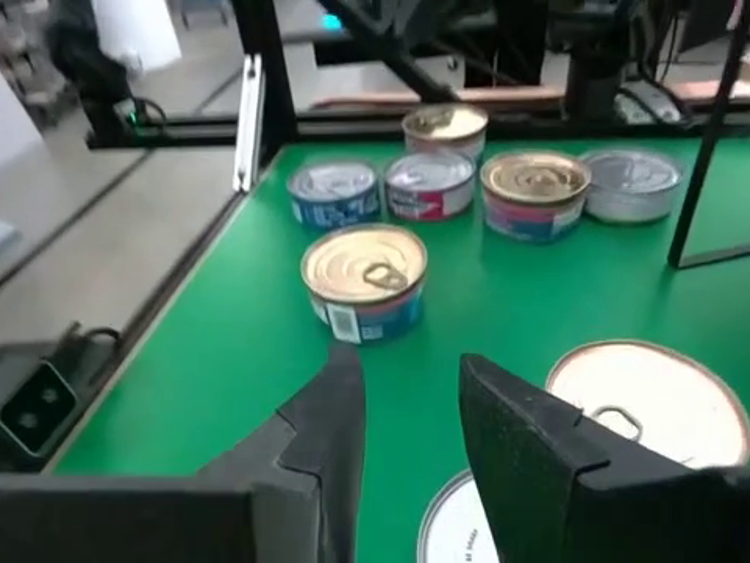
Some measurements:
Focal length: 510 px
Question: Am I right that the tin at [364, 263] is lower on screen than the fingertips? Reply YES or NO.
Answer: NO

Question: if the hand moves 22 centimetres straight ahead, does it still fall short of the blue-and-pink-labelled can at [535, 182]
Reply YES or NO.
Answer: YES

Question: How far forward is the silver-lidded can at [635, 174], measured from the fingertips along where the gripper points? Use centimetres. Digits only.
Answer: 34.2

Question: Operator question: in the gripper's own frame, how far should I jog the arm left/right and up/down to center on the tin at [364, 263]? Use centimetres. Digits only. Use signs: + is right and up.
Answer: (-1.1, -5.7)

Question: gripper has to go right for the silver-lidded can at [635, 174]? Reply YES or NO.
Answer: YES

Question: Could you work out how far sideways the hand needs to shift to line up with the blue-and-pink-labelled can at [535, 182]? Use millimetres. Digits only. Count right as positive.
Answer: 131

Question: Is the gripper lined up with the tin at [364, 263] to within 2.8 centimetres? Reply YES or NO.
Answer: NO

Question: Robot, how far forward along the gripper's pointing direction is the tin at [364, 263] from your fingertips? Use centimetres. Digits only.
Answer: 24.8

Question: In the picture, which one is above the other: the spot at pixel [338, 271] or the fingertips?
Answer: the spot at pixel [338, 271]

